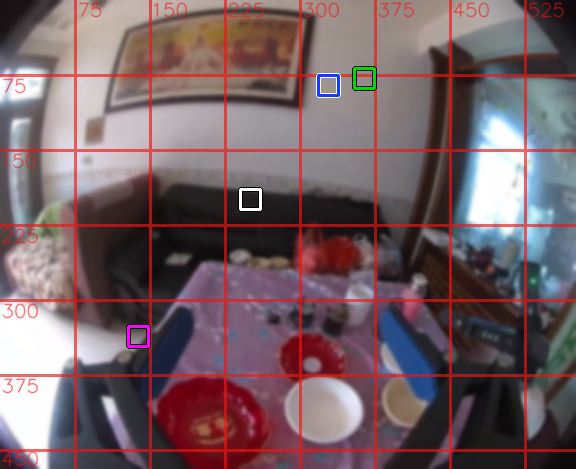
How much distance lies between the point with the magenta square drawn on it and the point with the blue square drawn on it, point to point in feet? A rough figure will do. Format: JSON {"answer_ft": 8}
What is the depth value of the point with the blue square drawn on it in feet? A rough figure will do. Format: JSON {"answer_ft": 5}
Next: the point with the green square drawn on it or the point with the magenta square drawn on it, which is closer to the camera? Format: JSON {"answer": "point with the magenta square drawn on it"}
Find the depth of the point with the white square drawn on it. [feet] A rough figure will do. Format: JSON {"answer_ft": 5}
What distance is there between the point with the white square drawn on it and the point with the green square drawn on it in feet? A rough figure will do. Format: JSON {"answer_ft": 5}
